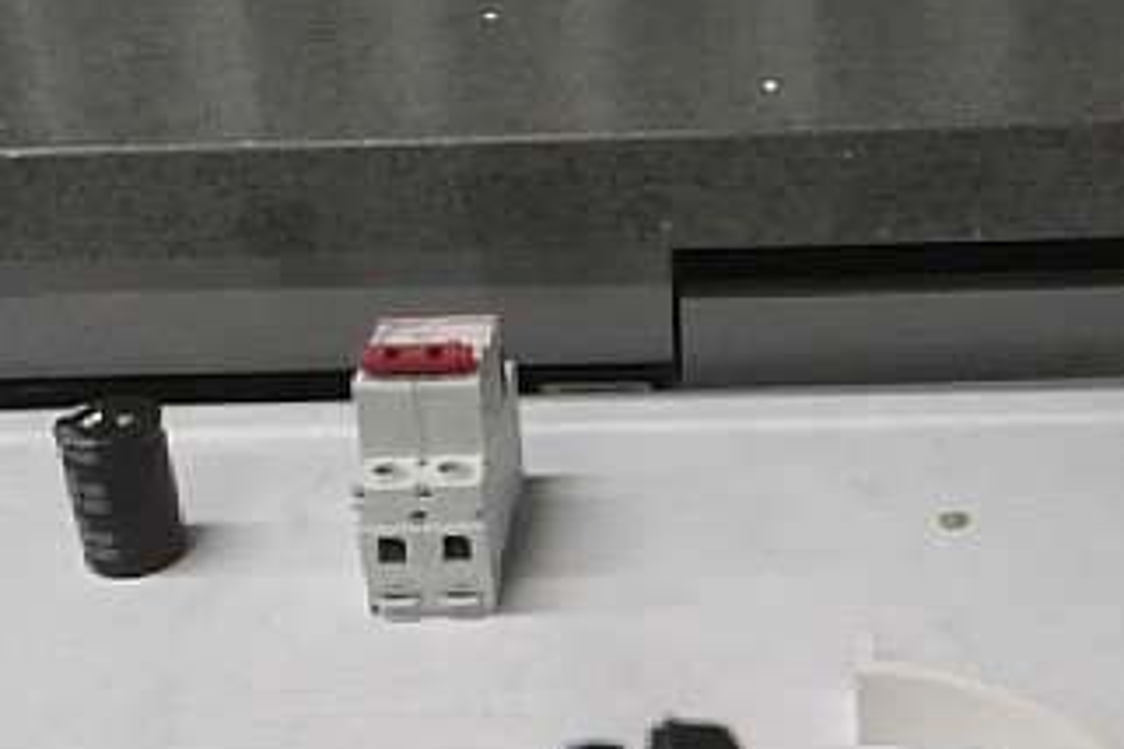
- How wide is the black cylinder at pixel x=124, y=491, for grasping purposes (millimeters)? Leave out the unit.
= 30
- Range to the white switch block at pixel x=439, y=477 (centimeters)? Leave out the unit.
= 46.2
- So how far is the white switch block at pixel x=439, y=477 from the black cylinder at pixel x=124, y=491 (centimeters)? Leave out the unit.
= 9.8
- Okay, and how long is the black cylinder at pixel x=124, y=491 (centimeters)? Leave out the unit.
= 5.3
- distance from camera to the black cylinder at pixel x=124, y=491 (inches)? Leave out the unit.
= 19.4
